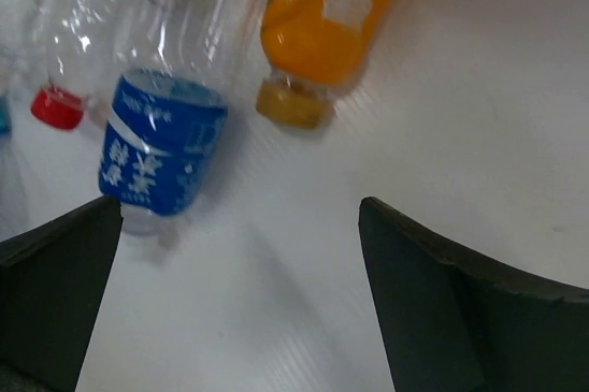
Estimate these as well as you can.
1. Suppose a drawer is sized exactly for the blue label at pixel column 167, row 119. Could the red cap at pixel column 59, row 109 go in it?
yes
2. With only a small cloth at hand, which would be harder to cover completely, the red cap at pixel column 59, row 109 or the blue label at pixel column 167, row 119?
the blue label
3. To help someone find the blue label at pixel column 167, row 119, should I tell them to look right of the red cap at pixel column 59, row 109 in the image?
yes
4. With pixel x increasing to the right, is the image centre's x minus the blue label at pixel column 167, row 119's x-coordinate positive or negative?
positive
